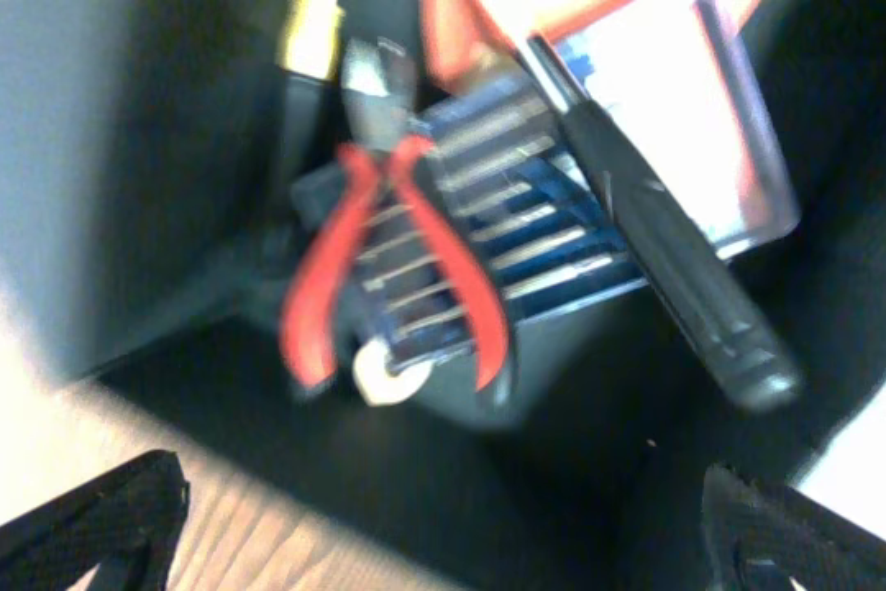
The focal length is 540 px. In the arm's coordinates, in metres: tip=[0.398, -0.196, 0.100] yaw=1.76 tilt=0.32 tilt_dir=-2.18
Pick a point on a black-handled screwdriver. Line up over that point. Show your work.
Black-handled screwdriver: pixel (735, 343)
Where the gripper would land: (487, 376)
Error right in the image ≈ 0.052 m
Error up in the image ≈ 0.024 m
Image right, in the arm's axes = (cos(yaw), sin(yaw)) = (cos(1.76), sin(1.76)) = (-0.188, 0.982)
Image up, in the arm's axes = (-sin(yaw), cos(yaw)) = (-0.982, -0.188)
Move = error right × image right + error up × image up = 0.052 × (-0.188, 0.982) + 0.024 × (-0.982, -0.188) = (-0.033, 0.047) m
Goal = tip + move = (0.398, -0.196) + (-0.033, 0.047) = (0.365, -0.149) m
Distance to move = √((-0.033)² + 0.047²) = 0.057 m
Lined up before moving (within 0.02 m)? 0.057 ≥ 0.02, so no
